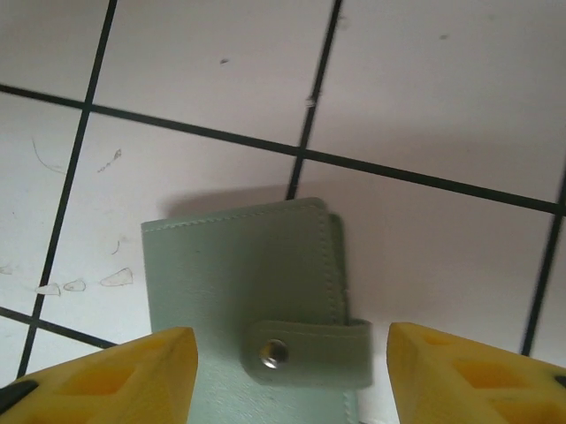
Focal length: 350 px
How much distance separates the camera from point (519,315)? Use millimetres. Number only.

129

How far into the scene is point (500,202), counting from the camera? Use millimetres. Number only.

132

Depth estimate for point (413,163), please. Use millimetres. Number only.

136

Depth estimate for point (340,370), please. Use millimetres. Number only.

117

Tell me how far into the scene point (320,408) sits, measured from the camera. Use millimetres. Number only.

121

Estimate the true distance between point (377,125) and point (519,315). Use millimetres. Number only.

90

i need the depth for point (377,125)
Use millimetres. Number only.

139

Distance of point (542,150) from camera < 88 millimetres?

nope

